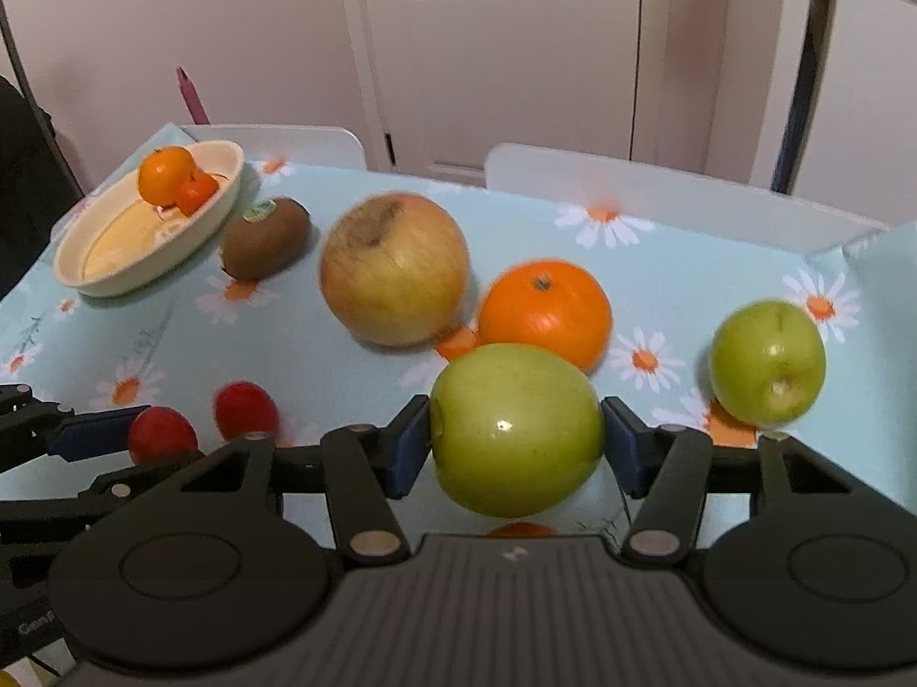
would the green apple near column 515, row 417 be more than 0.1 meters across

no

